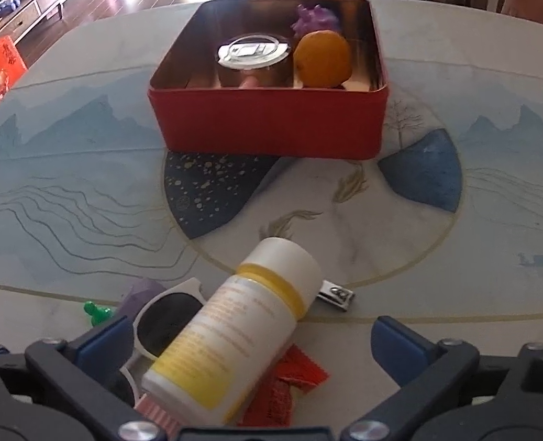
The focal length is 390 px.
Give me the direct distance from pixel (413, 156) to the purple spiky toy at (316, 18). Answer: 167 millimeters
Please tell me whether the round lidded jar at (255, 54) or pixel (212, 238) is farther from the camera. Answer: The round lidded jar at (255, 54)
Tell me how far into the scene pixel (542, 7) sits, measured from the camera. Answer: 681 millimeters
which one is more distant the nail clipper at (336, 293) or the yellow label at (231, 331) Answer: The nail clipper
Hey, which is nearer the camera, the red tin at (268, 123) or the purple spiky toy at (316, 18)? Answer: The red tin
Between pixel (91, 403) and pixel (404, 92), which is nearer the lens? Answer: Pixel (91, 403)
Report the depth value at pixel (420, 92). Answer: 347 millimeters
